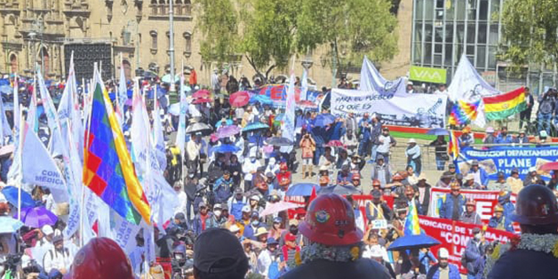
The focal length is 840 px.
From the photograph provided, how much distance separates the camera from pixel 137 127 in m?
14.2

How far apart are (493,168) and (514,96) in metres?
6.24

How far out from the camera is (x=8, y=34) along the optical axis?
77301mm

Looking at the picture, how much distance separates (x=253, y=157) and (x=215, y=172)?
73.1 inches

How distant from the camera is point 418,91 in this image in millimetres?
35339

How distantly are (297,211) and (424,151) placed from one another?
973 cm

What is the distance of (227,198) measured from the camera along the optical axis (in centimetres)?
1653

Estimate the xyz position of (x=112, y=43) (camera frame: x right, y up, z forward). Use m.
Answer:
(-12.53, 7.19, 63.24)

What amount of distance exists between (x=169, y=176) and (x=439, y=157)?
7.19 m

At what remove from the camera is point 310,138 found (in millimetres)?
21180

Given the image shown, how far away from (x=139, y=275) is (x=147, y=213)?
0.90 m

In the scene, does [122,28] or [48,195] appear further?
[122,28]

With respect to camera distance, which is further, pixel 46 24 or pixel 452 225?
pixel 46 24

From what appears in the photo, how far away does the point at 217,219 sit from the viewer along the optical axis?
13.9 m

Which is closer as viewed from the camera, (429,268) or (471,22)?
(429,268)

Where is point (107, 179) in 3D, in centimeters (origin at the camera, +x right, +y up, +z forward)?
(-221, -51, 1080)

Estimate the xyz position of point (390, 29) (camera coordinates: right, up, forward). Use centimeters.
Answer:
(608, 598, 4564)

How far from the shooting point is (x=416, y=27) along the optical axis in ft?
157

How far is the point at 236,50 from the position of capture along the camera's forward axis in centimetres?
4926

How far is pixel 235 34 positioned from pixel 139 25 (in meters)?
15.8

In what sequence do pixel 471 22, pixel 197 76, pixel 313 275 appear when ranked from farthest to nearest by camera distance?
pixel 197 76
pixel 471 22
pixel 313 275

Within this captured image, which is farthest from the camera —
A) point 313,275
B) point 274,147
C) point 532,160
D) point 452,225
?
point 274,147

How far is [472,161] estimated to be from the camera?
1691cm
